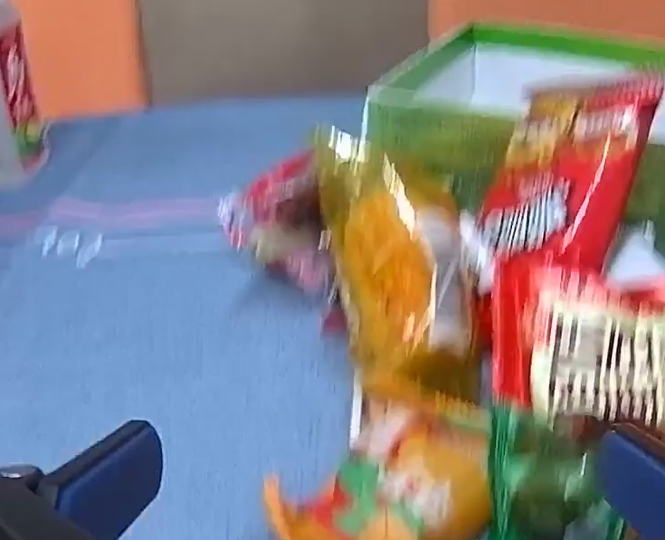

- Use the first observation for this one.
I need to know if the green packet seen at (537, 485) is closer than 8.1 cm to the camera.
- no
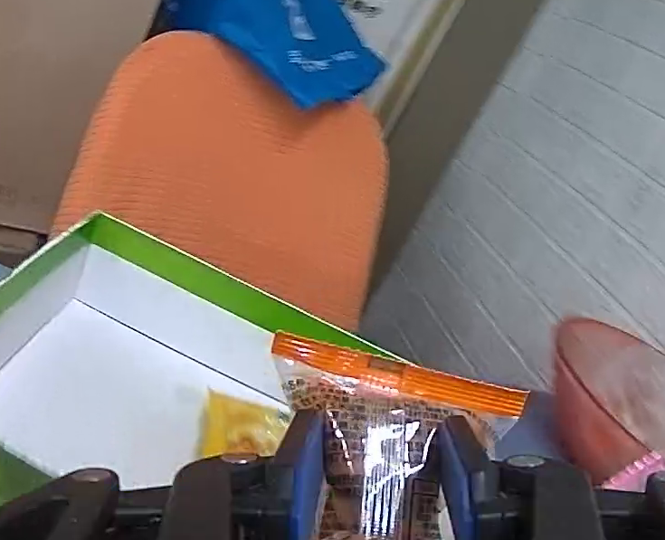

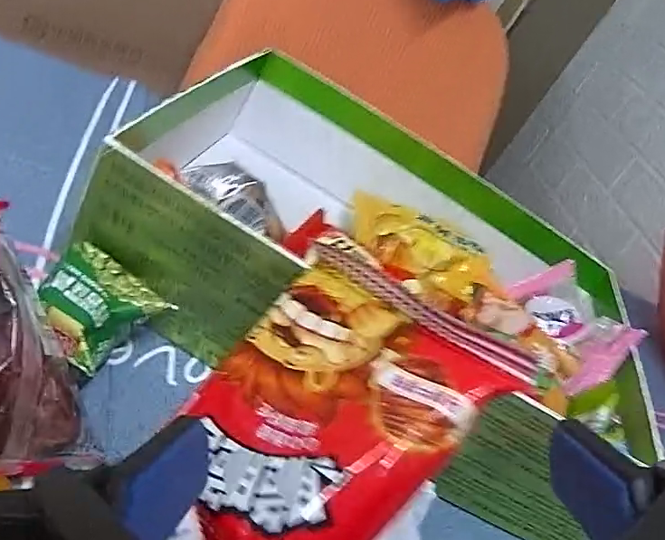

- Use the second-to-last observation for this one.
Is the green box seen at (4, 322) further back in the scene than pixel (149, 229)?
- no
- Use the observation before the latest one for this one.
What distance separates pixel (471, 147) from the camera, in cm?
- Pixel (471, 147) sits about 110.6 cm away.
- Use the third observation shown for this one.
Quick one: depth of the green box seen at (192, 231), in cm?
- Somewhere near 24.6 cm.
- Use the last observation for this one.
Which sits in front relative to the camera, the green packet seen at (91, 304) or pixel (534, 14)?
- Pretty sure it's the green packet seen at (91, 304).
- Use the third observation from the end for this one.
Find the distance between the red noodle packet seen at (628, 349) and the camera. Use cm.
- I'd say 20.7 cm.
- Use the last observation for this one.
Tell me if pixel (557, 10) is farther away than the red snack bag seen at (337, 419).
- yes
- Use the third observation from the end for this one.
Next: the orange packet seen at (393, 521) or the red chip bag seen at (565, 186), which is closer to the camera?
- The closer one is the orange packet.
